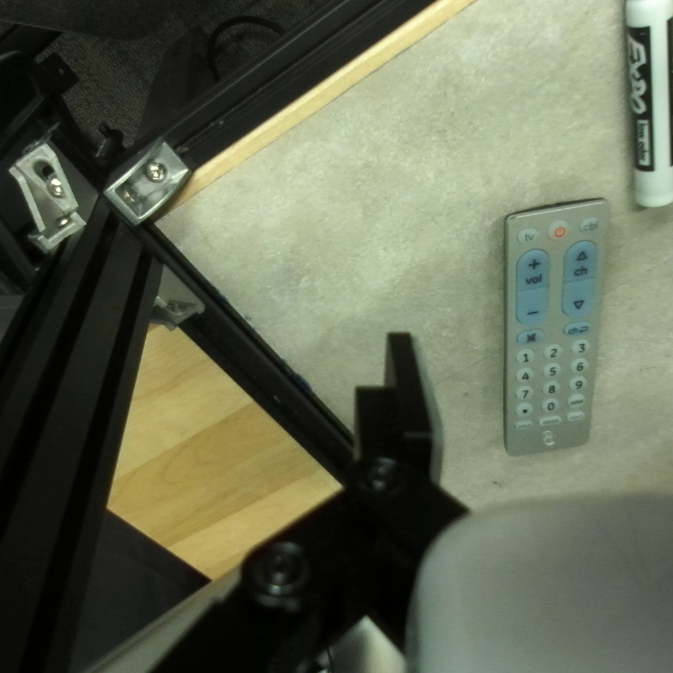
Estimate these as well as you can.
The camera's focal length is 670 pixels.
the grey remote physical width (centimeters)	5
